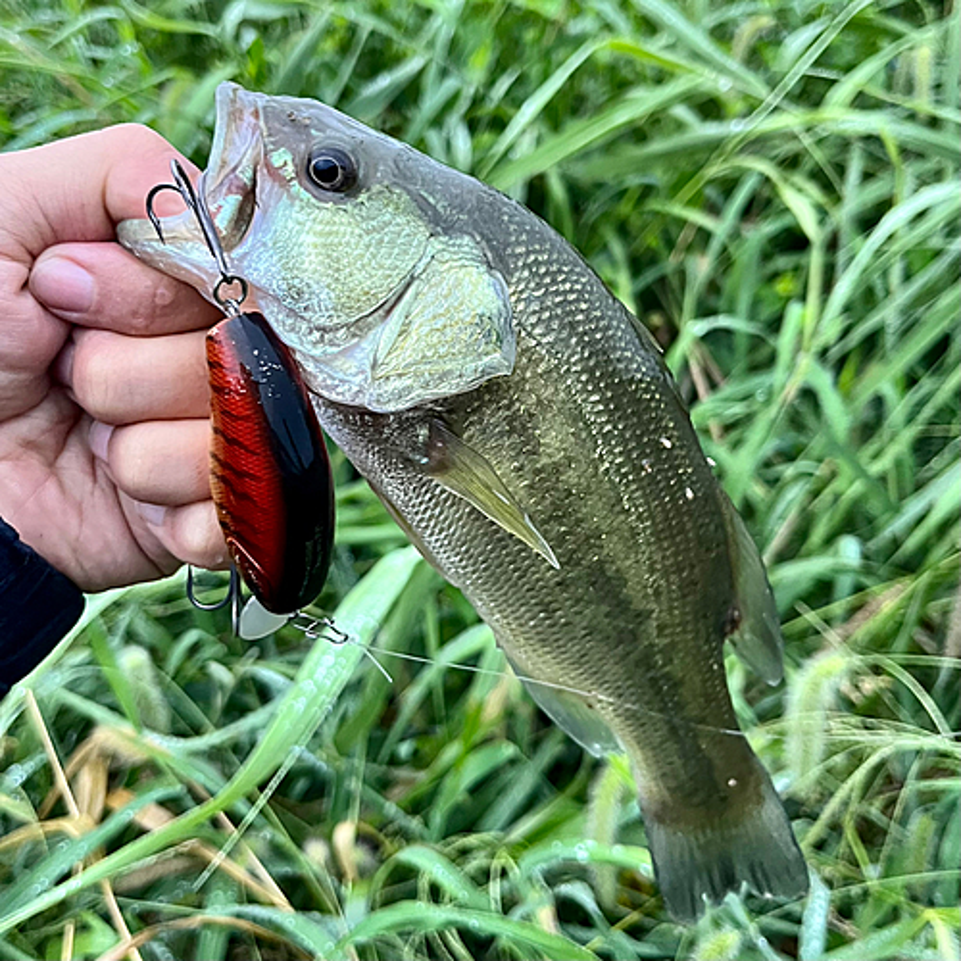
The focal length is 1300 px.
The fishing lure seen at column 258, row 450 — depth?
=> 262 millimeters.
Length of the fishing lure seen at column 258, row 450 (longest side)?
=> 95 millimeters.
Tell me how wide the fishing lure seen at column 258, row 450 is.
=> 22 millimeters.
